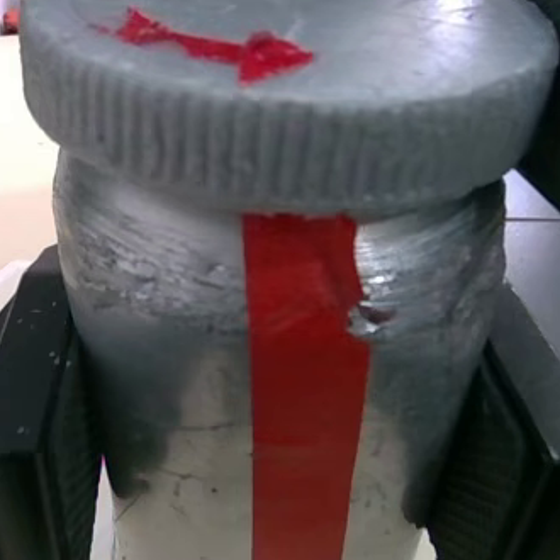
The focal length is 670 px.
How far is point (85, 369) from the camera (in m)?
0.070
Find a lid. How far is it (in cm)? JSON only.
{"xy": [291, 58], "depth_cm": 5.4}
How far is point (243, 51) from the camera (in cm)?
5.5
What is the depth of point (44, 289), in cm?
7.5
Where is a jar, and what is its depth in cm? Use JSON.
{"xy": [287, 364], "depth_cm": 5.8}
